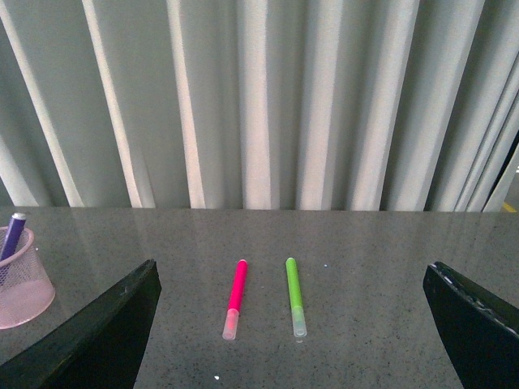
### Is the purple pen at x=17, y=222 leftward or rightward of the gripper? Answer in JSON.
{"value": "left"}

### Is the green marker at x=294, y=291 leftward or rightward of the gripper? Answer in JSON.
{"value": "right"}

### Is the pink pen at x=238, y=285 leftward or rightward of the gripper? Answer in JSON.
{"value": "left"}

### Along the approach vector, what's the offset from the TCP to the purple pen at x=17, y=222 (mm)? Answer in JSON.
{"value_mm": 238}

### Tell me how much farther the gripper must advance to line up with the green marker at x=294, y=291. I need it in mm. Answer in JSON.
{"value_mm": 244}

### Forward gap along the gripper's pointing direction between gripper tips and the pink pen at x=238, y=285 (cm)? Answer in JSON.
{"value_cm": 25.4}

